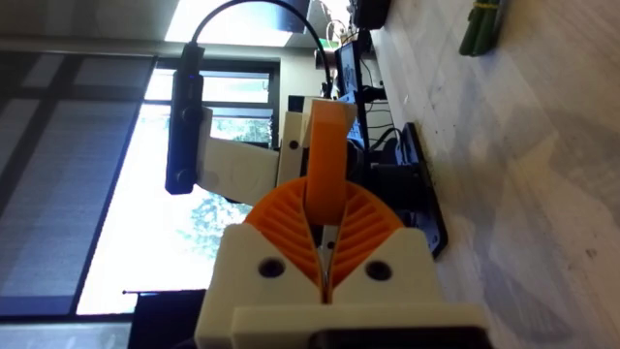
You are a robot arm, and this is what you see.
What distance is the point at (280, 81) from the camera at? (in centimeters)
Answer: 308.2
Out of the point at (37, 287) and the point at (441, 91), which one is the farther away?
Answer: point at (37, 287)
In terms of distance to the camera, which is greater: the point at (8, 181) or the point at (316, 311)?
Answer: point at (8, 181)
